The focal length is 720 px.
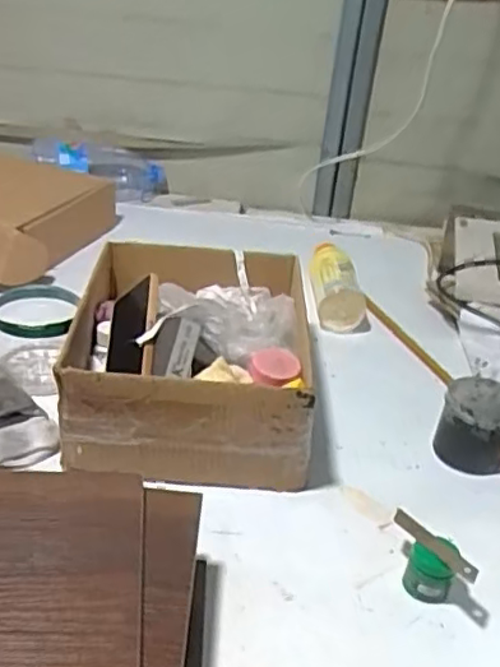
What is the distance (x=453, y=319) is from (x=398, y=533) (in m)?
0.46

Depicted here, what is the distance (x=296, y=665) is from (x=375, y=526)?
0.616 ft

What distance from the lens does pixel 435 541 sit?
0.63 m

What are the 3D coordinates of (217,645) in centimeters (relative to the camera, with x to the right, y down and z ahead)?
(-2.5, 24.6, 54.9)

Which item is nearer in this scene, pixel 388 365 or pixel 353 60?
pixel 388 365

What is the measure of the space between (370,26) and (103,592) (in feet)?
3.39

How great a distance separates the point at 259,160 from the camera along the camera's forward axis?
141.5 cm

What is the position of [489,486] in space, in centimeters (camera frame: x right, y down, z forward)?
(25.8, 16.6, 78.3)

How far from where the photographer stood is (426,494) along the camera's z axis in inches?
30.64

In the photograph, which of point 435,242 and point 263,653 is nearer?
point 263,653

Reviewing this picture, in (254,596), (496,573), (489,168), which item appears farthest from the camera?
(489,168)

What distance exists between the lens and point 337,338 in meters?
1.02

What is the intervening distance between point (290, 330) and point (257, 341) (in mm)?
43

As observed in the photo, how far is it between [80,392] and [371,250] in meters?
0.78

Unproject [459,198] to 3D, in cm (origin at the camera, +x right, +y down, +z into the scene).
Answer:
(40.6, -25.8, 146.5)

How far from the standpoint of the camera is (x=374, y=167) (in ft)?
4.59

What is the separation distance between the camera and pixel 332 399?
91.8cm

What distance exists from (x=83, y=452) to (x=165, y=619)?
0.28 m

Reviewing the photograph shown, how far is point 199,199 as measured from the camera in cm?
147.4

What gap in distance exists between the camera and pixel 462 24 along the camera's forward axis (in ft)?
3.89

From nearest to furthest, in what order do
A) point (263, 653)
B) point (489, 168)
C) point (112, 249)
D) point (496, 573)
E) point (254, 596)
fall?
point (263, 653) < point (254, 596) < point (496, 573) < point (112, 249) < point (489, 168)

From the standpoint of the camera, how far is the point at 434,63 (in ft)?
3.94

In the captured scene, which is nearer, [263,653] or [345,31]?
[263,653]
